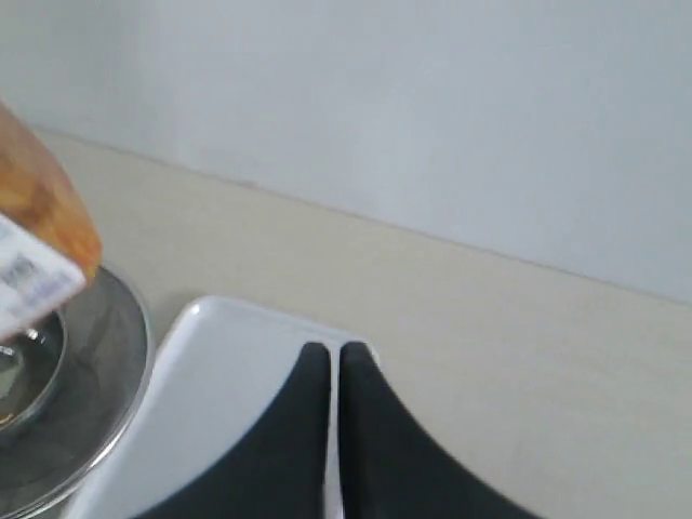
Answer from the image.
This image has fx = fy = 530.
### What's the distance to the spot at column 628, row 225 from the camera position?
The spot at column 628, row 225 is at a depth of 20.0 inches.

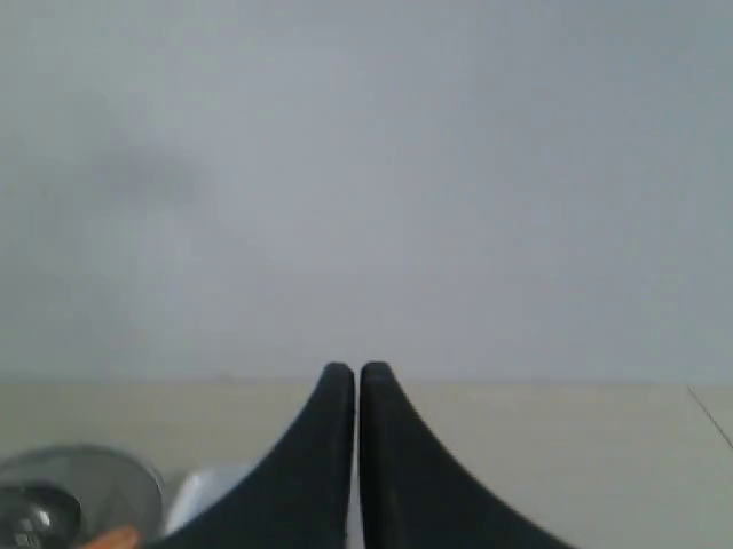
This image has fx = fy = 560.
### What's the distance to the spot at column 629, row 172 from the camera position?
The spot at column 629, row 172 is at a depth of 22.6 inches.

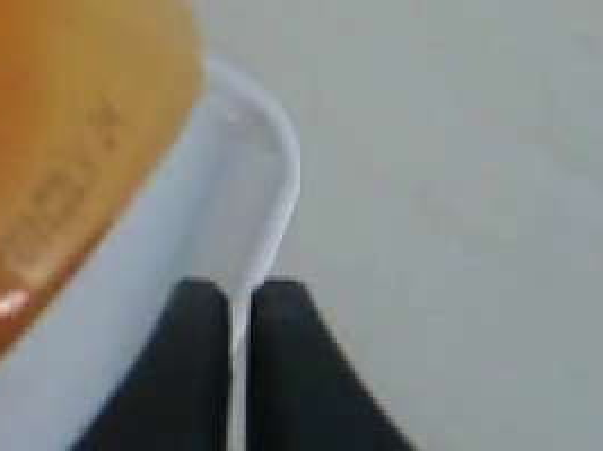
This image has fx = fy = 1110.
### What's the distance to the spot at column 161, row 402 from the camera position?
The spot at column 161, row 402 is at a depth of 3.6 inches.

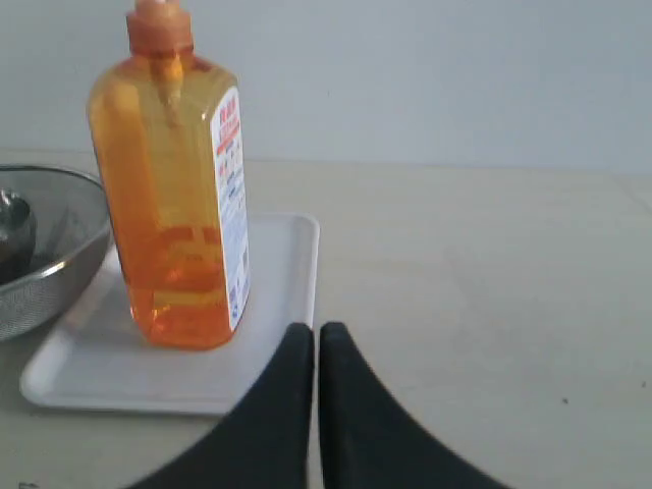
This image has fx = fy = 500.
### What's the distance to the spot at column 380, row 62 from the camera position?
The spot at column 380, row 62 is at a depth of 23.6 inches.

